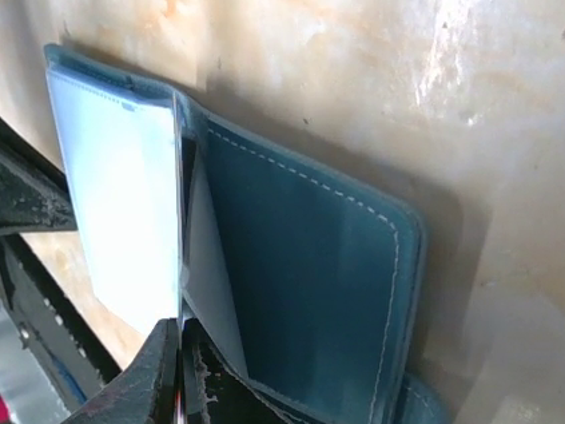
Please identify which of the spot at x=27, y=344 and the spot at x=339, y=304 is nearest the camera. The spot at x=339, y=304.
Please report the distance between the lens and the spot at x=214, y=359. 4.3 inches.
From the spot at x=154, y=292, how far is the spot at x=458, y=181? 4.9 inches.
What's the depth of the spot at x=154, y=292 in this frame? 7.6 inches.
